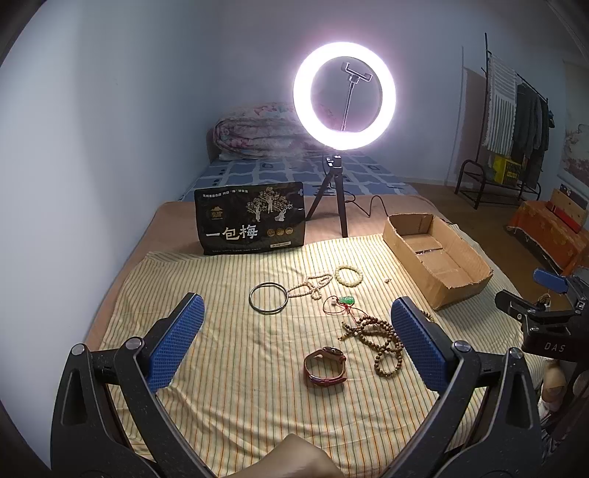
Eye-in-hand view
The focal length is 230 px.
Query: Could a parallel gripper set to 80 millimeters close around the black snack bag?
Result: No
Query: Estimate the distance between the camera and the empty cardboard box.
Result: 477 millimeters
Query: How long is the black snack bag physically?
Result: 238 millimeters
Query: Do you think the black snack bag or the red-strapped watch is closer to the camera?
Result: The red-strapped watch
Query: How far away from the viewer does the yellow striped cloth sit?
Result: 274 millimeters
